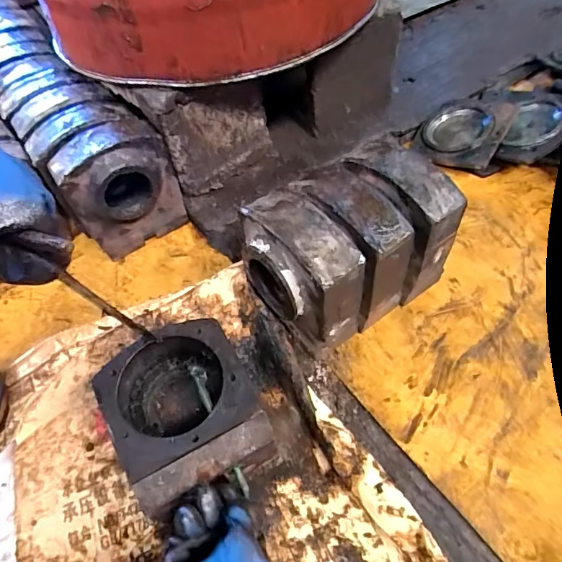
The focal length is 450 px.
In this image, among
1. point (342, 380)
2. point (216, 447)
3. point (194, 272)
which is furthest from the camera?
point (194, 272)

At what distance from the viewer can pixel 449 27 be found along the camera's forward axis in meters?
1.112

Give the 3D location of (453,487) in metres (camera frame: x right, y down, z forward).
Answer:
(0.187, 0.224, 0.485)

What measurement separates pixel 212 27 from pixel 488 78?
2.153ft

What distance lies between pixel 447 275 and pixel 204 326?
36.0cm

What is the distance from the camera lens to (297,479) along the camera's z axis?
489 millimetres

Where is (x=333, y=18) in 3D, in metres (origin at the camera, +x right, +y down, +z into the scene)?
(0.074, -0.365, 0.621)

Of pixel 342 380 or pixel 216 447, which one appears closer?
pixel 216 447

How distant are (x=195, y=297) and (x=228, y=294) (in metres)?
0.045

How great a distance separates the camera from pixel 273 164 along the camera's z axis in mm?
789

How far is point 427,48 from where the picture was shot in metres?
1.031

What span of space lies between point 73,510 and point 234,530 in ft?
0.718

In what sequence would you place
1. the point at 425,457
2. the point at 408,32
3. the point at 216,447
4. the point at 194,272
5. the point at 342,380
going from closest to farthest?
the point at 216,447, the point at 425,457, the point at 342,380, the point at 194,272, the point at 408,32

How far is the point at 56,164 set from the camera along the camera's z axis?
59.5cm

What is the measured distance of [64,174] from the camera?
588 millimetres

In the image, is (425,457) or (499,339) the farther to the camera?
(499,339)

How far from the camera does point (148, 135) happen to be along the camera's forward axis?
2.040ft

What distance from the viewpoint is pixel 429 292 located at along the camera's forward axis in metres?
0.634

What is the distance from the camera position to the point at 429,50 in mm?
1026

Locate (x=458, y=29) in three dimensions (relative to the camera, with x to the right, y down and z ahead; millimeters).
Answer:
(442, -626, 1111)

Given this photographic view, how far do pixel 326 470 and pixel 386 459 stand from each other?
0.071 metres

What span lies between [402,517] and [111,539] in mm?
299

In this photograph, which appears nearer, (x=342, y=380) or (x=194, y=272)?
(x=342, y=380)
